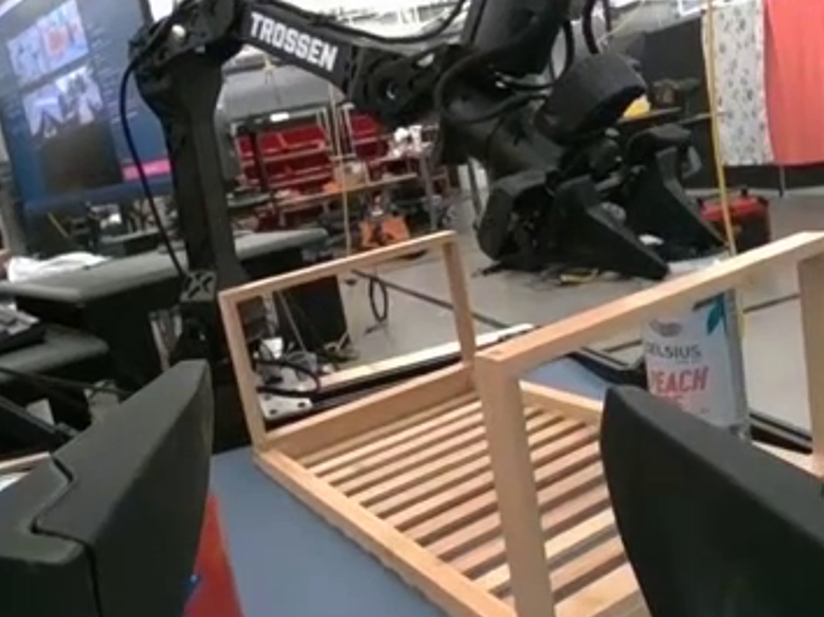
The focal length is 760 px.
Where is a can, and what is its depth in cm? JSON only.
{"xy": [690, 341], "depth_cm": 42.1}
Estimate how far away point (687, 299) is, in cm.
37.5
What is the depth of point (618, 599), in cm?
37.3
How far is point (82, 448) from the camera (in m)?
0.070
